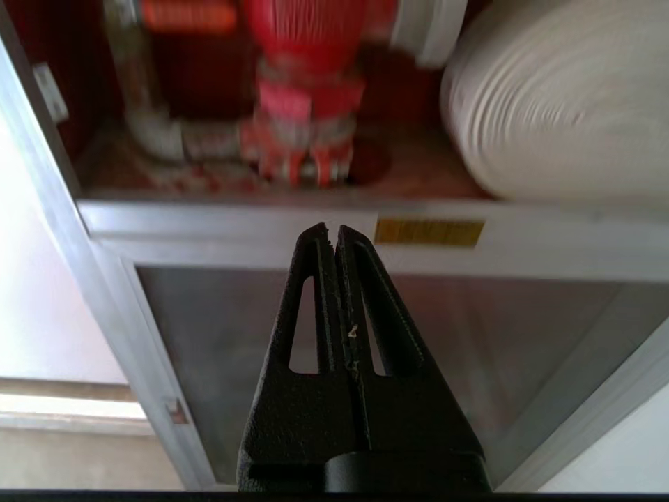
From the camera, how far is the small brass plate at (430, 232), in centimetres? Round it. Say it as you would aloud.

Forty-one centimetres

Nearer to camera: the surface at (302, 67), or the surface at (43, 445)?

The surface at (302, 67)

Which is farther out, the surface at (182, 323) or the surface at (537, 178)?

The surface at (182, 323)

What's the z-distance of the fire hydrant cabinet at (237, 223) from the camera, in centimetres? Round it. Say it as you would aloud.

Forty centimetres

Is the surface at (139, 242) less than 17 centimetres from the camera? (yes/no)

No

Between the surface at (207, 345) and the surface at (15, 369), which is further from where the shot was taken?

The surface at (15, 369)

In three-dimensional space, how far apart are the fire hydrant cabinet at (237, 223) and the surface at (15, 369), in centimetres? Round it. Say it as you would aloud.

Ninety-six centimetres

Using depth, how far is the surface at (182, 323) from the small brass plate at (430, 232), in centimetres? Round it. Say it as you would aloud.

Twenty-nine centimetres

